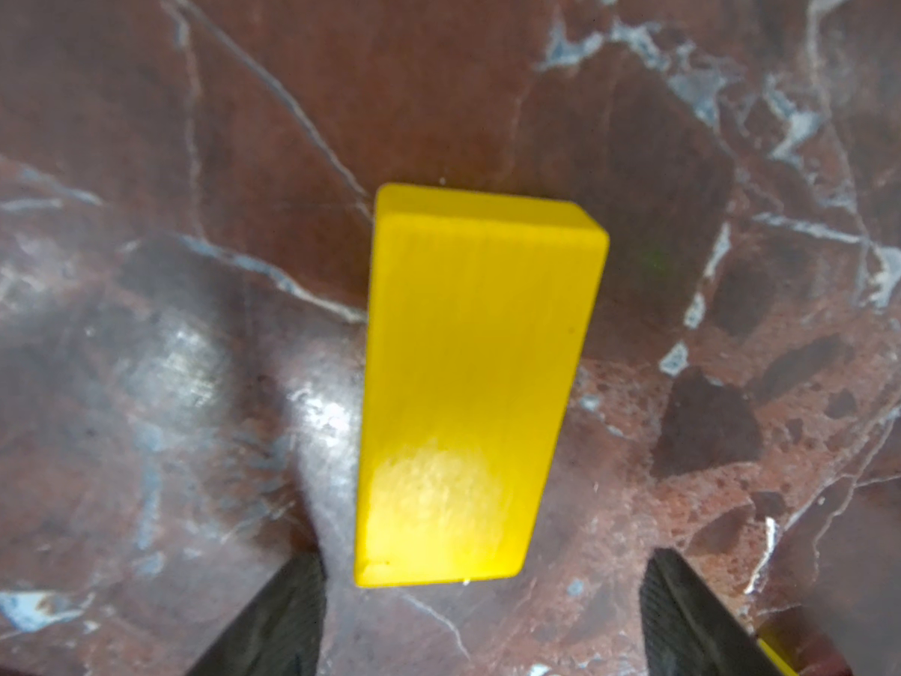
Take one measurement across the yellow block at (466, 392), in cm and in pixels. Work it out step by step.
Real size ≈ 2.8 cm
Opposite edges: (365, 384), (566, 401)
Apparent size = √((566 − 365)² + (401 − 384)²) = 202 px
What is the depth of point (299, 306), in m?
0.074
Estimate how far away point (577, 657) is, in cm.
13.0
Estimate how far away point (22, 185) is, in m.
0.060
